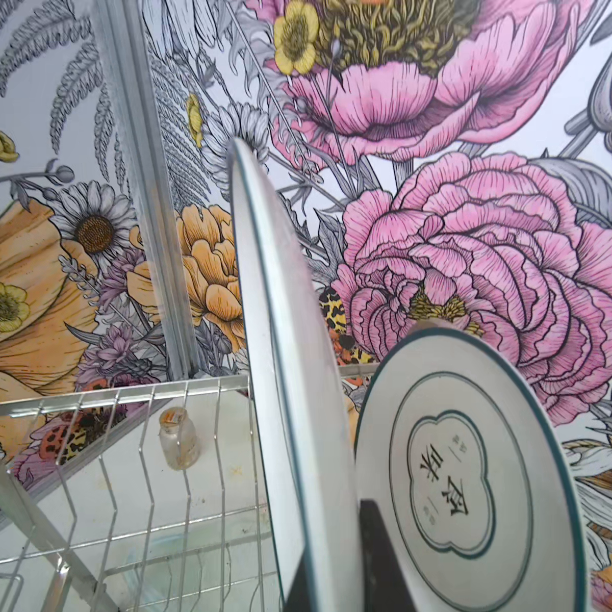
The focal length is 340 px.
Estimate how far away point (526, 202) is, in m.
0.32
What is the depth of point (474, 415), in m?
0.18
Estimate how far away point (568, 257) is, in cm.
32.6
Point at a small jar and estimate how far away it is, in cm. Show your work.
Position in the image: (178, 432)
Endpoints: (171, 408), (185, 468)
Apparent size = √((185 − 171)² + (468 − 408)²) = 62 px
Real size ≈ 9.5 cm
Distance = focal length × real size ÷ apparent size = 340 × 9.5 ÷ 62 = 52.1 cm
